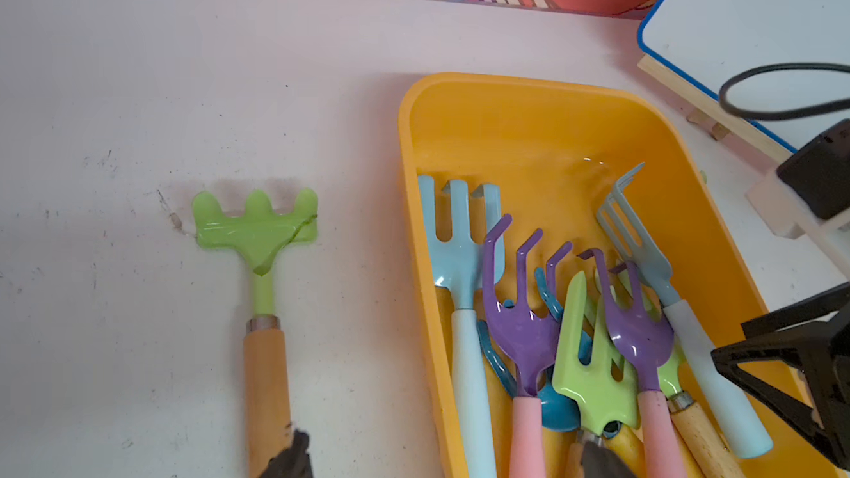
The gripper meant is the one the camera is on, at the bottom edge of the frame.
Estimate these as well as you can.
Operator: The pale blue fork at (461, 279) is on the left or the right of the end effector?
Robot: right
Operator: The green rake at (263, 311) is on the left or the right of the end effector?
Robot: left
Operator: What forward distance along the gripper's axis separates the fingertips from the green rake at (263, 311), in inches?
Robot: 5.8 inches
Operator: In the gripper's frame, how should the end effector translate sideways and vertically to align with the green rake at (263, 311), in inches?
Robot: left: 4.2 inches, down: 2.7 inches
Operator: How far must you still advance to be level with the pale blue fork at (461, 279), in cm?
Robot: 18.4 centimetres
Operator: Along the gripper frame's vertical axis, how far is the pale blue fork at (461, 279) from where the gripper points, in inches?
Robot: down: 2.8 inches
